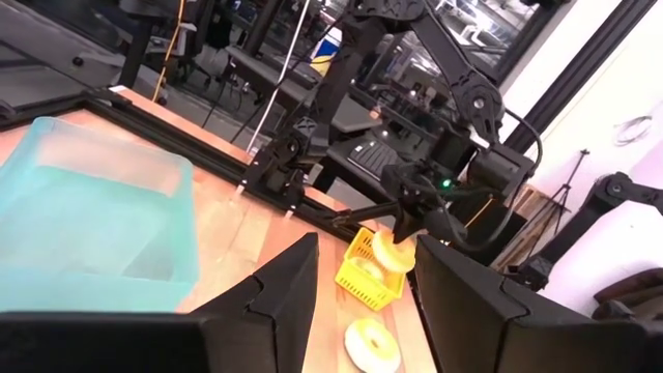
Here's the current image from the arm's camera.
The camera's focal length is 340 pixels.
Out of the surface at <478, 353> and the surface at <306, 214>, which is closer in? Reply in plain English. -> I'd say the surface at <478, 353>.
Guess how far the surface at <454, 181> is from the lens. Reply in plain English. -> The depth is 50.6 centimetres.
Find how much deeper the surface at <501, 55> is than the surface at <627, 262> in this image. Reply in plain English. -> 71.1 centimetres behind.
